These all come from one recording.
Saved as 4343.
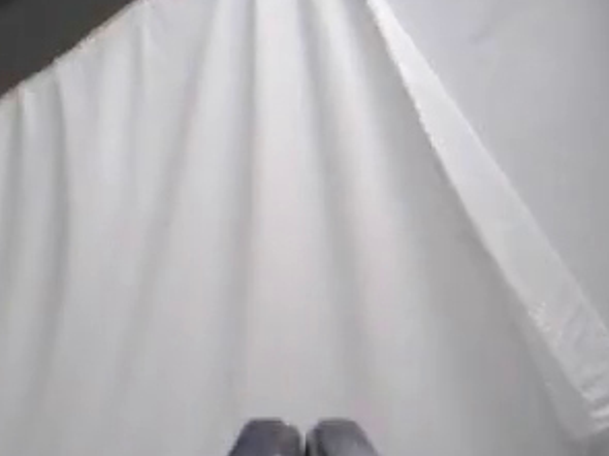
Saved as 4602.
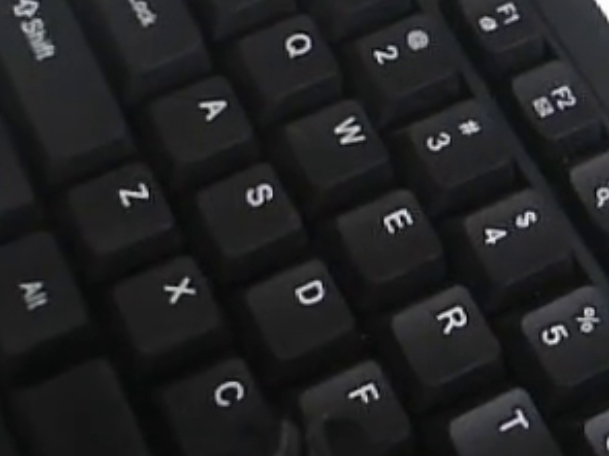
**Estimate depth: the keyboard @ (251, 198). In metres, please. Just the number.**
0.17

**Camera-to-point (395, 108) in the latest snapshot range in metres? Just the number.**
0.18

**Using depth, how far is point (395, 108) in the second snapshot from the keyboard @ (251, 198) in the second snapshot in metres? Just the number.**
0.03

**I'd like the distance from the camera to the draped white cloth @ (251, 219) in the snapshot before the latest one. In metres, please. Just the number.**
1.23

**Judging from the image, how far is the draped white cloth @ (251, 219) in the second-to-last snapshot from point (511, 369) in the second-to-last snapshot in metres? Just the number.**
0.35

